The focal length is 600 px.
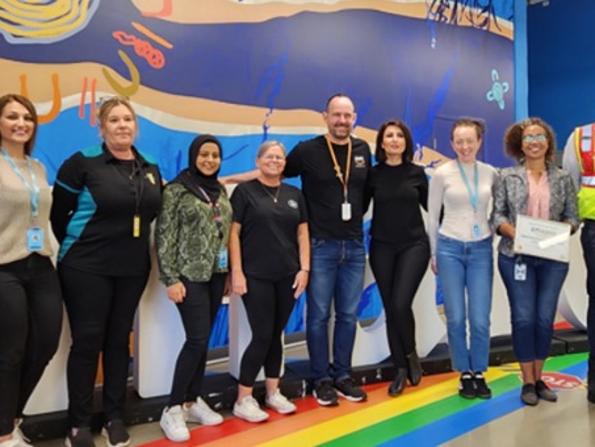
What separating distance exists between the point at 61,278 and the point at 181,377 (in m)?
0.74

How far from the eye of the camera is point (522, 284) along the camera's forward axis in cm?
312

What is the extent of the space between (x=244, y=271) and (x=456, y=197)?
1196 millimetres

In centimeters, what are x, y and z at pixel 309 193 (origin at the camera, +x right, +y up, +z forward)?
(7, 16, 334)

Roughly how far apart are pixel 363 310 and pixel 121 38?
3.08 meters

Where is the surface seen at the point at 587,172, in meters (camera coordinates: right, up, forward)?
(1.56, 0.27, 3.09)

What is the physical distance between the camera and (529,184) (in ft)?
10.3

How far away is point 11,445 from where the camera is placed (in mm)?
2635

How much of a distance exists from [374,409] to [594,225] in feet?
5.09

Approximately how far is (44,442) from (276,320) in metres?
1.21

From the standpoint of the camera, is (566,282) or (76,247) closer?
(76,247)

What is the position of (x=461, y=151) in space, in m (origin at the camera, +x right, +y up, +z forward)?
(0.91, 0.40, 3.26)

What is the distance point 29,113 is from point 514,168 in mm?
2376

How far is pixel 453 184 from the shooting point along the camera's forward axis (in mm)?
3235

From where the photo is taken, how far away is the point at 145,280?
2.88 m

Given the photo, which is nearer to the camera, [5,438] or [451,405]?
[5,438]

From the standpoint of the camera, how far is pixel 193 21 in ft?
14.9

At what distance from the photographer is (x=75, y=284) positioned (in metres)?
2.70

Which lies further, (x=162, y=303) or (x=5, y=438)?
(x=162, y=303)

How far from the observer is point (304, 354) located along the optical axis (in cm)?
470

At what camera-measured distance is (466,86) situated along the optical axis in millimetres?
6357

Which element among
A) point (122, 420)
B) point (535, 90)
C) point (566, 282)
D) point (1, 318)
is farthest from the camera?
point (535, 90)

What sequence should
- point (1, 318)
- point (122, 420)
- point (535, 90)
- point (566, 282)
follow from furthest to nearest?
point (535, 90)
point (566, 282)
point (122, 420)
point (1, 318)
